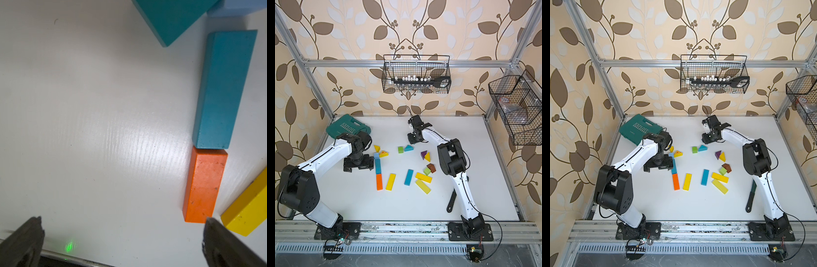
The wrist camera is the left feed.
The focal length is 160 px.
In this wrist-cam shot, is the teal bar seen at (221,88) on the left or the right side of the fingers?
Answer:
Right.
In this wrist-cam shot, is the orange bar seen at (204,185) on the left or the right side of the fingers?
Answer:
Right.
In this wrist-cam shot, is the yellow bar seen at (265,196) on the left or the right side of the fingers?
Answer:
Right.
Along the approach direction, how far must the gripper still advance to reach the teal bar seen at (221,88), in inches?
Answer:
2.8 inches.
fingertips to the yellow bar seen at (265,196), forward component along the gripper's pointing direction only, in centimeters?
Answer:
6.1 centimeters.
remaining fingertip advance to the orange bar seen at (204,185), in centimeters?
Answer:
6.8 centimeters.
